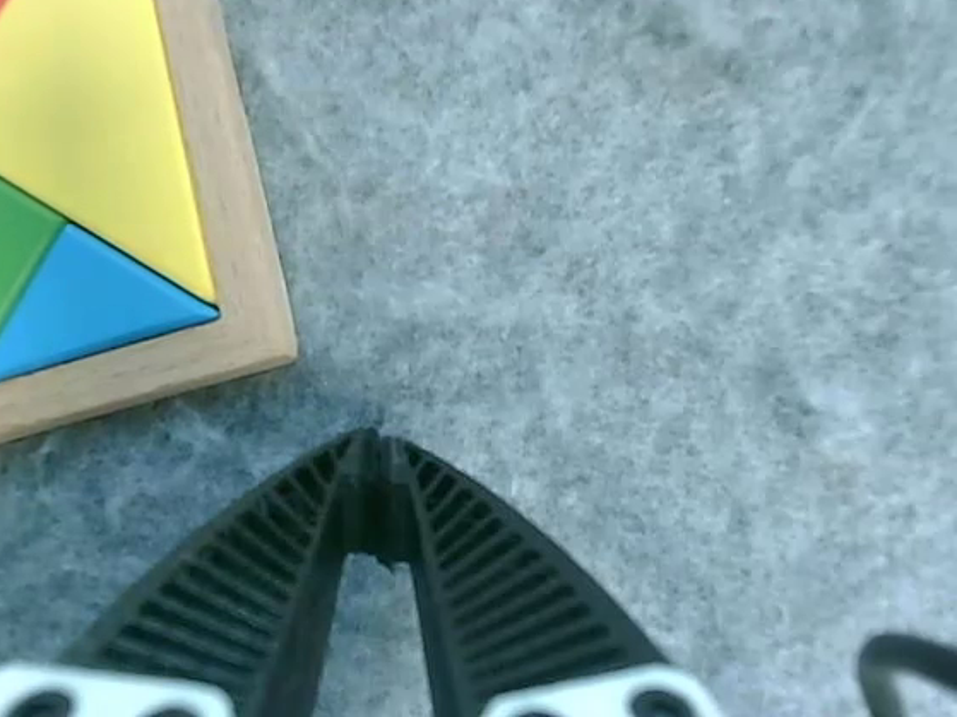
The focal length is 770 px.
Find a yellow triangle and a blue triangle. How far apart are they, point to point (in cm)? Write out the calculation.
Yellow triangle: pixel (60, 105), depth ≈ 14.1 cm
Blue triangle: pixel (91, 302), depth ≈ 13.6 cm
Gap in the image plane ≈ 3.7 cm
Depth gap = 14.1 - 13.6 = 0.5 cm
Straight-line distance = √(gap in the image plane² + depth gap²) = √(3.7² + 0.5²) = 3.7 cm
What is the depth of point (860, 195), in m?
0.129
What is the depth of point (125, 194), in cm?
13.7
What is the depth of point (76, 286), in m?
0.136
